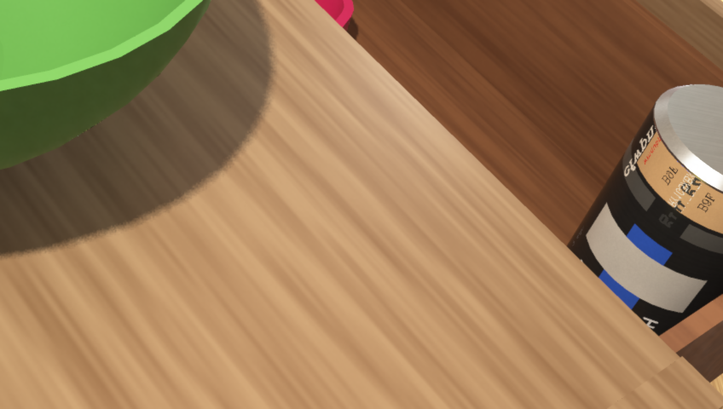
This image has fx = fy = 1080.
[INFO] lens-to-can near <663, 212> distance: 0.449 meters
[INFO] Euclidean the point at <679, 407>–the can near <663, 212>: 0.163 meters
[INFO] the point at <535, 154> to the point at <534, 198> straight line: 0.036 meters
